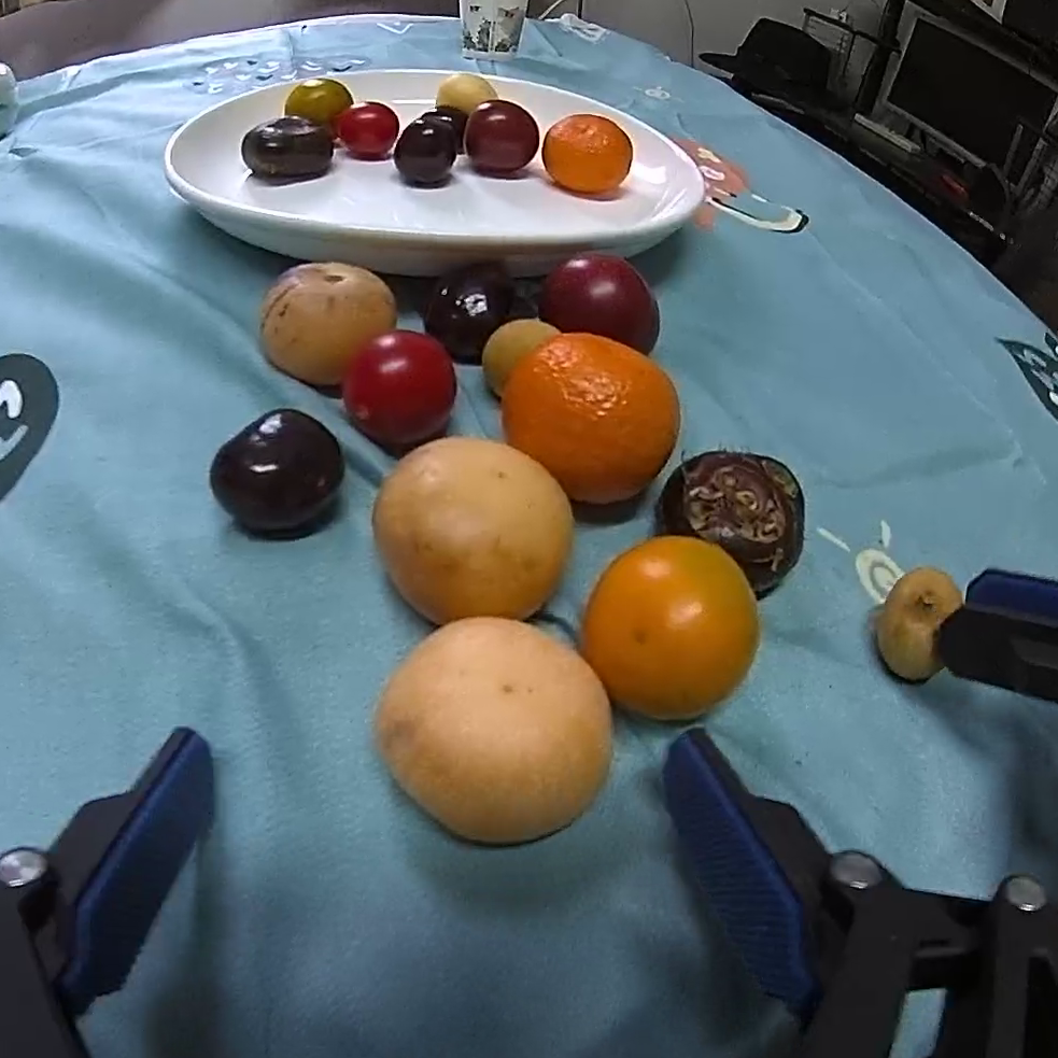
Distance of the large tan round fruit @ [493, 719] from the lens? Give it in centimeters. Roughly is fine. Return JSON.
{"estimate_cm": 11}

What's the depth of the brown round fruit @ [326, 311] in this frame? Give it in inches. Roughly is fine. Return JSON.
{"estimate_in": 7}

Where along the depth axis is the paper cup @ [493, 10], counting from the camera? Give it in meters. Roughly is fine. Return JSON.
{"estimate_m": 0.46}

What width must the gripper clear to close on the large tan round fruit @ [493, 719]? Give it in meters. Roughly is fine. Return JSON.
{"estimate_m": 0.04}

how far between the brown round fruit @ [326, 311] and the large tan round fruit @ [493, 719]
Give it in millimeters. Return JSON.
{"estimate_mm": 124}

